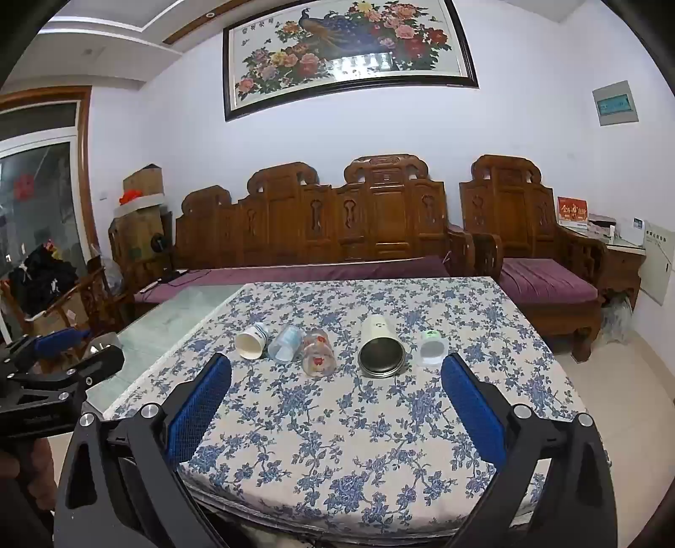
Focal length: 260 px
Judging by eye, the surface at (296, 474) is 1.0ft from the camera.
From the lens, the surface at (364, 491) is about 0.9ft away.
Seen from the camera, the surface at (319, 162) lies at a depth of 5.2ft.
Of the pair the surface at (302, 261) and the surface at (435, 422), the one farther out is the surface at (302, 261).
Judging by eye, the surface at (161, 273) is 5.9ft from the camera.
From the viewpoint of this photo, the surface at (316, 175) is 5.2ft away.
